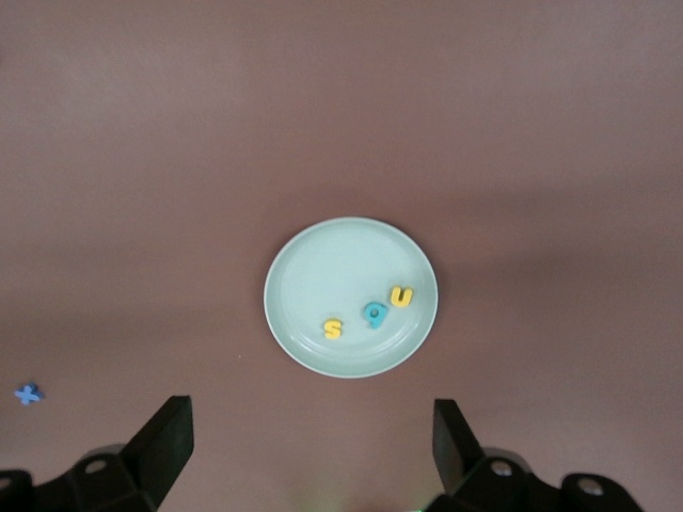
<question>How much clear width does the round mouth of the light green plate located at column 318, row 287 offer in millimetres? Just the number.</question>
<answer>188</answer>
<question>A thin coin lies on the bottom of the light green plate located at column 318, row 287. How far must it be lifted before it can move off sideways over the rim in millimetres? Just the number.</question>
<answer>20</answer>
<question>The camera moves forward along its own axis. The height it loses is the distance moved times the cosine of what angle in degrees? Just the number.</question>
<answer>18</answer>
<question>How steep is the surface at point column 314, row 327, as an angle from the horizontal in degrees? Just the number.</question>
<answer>4</answer>
